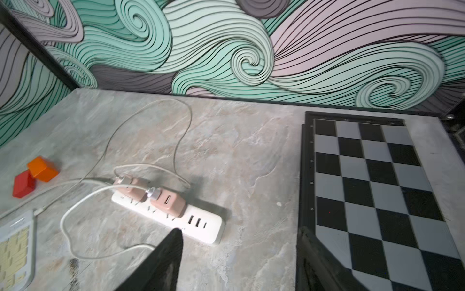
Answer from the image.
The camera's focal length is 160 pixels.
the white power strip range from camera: 26.6 cm.
